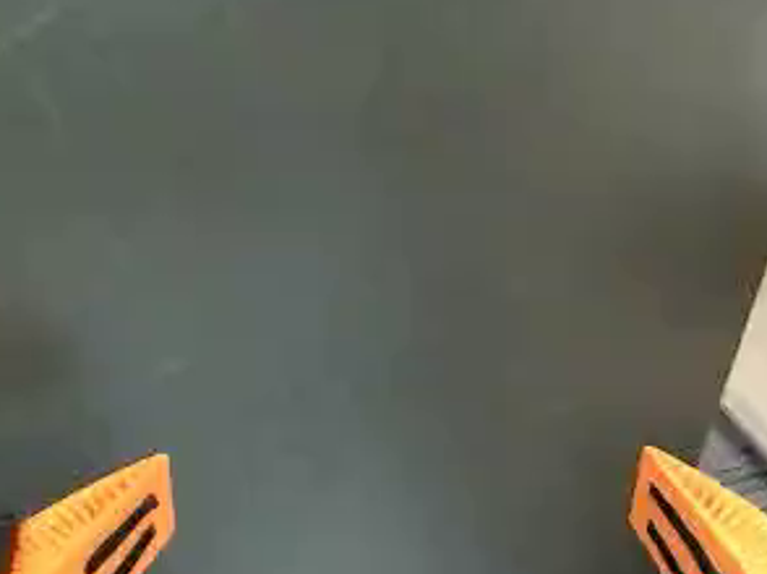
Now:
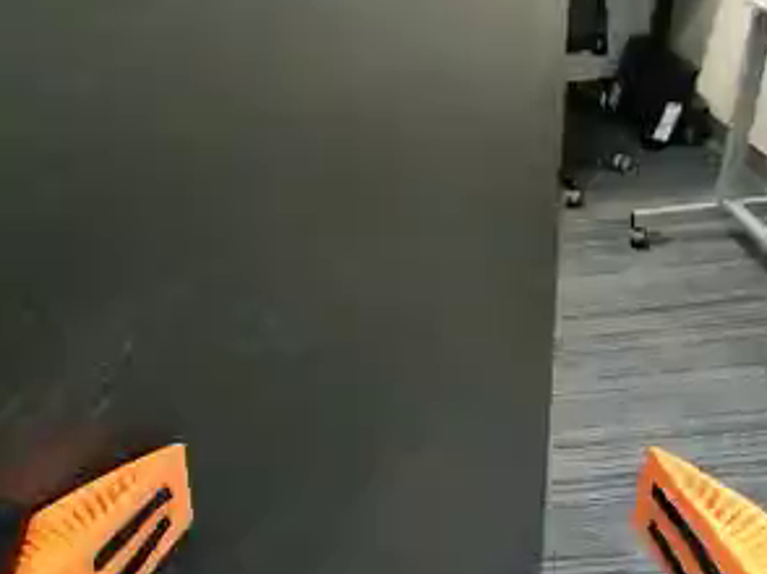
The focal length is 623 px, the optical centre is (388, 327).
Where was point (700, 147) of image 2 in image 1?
hidden
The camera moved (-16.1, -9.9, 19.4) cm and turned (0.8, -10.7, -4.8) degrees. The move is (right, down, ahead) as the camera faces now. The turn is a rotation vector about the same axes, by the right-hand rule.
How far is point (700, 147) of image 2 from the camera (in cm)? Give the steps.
Same point in image 1: hidden, so can't triangulate
Estimated depth ≈ 246.1 cm
